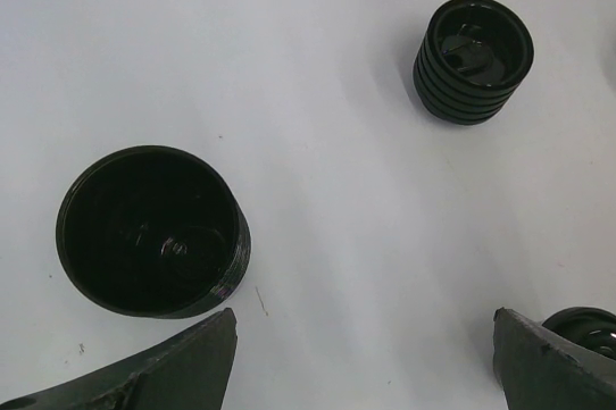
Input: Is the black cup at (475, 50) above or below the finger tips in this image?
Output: In the image, the black cup at (475, 50) is above the finger tips.
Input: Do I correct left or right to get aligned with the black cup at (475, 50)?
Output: It's right for the black cup at (475, 50).
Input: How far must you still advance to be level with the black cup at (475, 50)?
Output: About 300 millimetres.
